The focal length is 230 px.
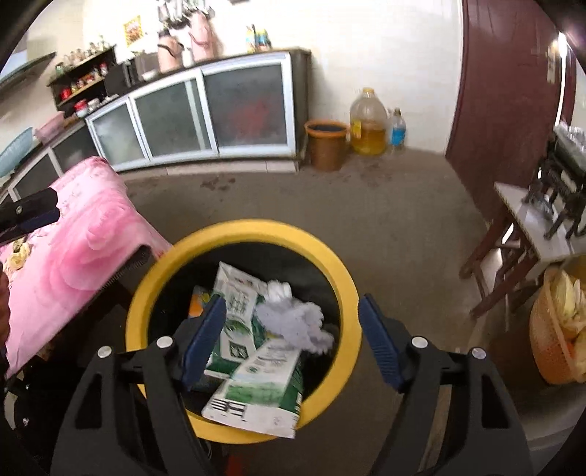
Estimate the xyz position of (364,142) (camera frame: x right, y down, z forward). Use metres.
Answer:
(0.500, -0.663, 1.413)

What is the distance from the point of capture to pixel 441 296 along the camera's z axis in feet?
2.317

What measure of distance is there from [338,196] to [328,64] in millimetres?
1018

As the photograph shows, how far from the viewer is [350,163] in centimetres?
139.7

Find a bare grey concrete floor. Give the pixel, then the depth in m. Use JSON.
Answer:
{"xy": [366, 227], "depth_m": 0.983}

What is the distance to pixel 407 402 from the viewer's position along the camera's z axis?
0.146 feet

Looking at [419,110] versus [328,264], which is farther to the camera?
[419,110]

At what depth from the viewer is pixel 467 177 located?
116.4cm

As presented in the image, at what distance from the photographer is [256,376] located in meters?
0.184

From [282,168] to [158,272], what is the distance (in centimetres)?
117.6

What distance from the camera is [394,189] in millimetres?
1181

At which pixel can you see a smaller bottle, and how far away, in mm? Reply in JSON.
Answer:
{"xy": [397, 128], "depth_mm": 1371}

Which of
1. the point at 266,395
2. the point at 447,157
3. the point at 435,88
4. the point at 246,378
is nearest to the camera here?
the point at 266,395

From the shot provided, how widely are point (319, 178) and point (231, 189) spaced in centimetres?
51.6

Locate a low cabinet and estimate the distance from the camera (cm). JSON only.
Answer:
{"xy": [205, 110], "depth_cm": 107.6}

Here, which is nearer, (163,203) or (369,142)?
(163,203)

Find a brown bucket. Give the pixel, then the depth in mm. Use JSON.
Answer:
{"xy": [326, 145], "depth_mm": 1189}

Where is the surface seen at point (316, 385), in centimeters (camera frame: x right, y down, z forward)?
(2.3, 14.2, 18.2)

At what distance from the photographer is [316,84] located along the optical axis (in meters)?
1.355

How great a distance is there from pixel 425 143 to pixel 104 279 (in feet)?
6.723

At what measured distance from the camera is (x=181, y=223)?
1.076 m

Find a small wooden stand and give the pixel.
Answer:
(513,234)
